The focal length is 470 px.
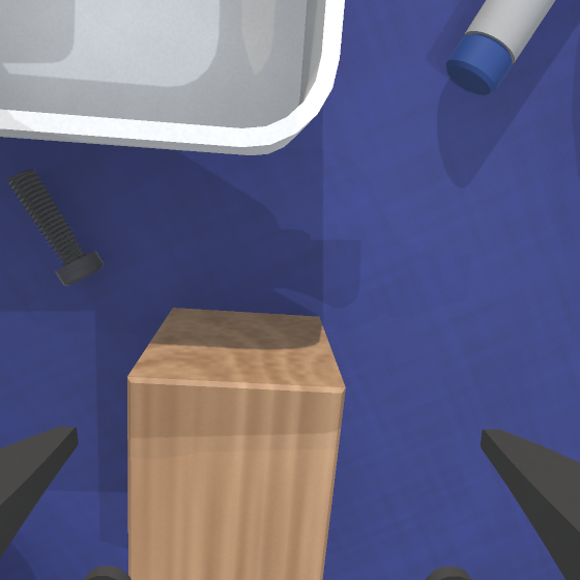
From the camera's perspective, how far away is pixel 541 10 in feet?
0.384

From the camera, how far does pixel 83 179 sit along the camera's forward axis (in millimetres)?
134

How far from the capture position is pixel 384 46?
0.426 feet

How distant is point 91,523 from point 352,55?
0.570ft

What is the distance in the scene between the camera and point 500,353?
155mm

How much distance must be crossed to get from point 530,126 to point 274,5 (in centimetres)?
8.1

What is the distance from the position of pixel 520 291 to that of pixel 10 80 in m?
0.161

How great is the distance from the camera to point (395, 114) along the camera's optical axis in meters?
0.134

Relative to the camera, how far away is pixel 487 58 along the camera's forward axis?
4.64 inches

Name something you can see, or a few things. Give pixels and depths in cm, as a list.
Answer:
- block [232, 447]: 10.1 cm
- bolt [54, 228]: 12.9 cm

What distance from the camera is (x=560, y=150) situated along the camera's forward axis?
0.140 meters

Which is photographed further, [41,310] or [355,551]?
[355,551]

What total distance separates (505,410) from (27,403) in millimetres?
159

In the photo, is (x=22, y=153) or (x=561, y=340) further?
(x=561, y=340)

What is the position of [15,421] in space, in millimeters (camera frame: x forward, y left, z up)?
(152, 90, -43)

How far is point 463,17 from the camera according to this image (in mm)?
129

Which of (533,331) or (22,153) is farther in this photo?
(533,331)

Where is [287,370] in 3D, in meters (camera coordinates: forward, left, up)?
(0.106, 0.001, -0.018)
